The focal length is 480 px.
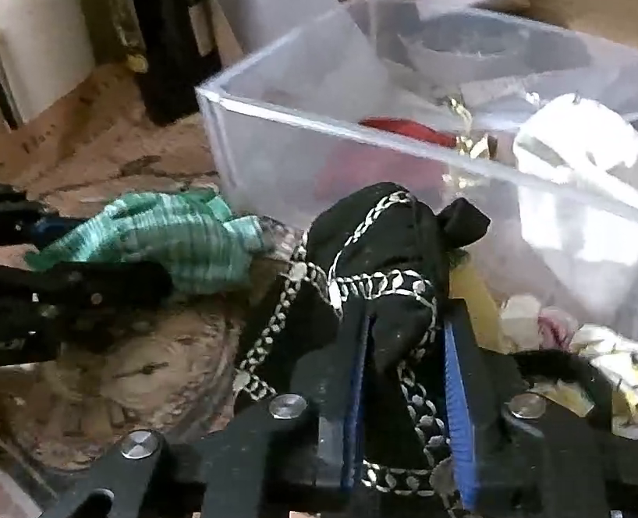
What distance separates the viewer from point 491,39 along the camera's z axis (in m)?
0.273

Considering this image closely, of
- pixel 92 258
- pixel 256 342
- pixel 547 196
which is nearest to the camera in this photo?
pixel 547 196

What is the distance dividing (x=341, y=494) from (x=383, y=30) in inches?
12.32

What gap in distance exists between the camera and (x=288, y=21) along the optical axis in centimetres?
32.7

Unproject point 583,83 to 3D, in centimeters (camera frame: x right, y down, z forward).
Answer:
(17.3, -11.5, 26.8)

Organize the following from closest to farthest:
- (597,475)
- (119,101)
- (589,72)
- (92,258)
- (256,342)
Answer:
1. (597,475)
2. (256,342)
3. (92,258)
4. (589,72)
5. (119,101)

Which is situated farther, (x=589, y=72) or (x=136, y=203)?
(x=589, y=72)

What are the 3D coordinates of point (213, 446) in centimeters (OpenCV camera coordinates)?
(-1.9, 3.3, 8.0)

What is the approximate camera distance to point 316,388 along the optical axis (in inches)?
3.59

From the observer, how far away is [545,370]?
0.136 meters

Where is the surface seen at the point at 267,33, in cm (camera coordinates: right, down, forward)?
(-4.3, -16.5, 33.0)

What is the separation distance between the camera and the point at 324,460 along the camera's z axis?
0.074 meters

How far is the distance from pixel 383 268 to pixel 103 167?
269 mm

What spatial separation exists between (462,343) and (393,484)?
0.036m

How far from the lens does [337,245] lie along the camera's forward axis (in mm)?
155

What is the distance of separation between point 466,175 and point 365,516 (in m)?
0.114

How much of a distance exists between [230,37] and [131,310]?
7.92 inches

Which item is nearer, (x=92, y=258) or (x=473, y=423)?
(x=473, y=423)

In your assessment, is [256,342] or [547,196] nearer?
[547,196]

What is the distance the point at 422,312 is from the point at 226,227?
0.413ft

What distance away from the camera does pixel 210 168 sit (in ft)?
1.001

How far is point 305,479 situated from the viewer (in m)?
0.071

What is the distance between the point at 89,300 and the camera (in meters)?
0.181
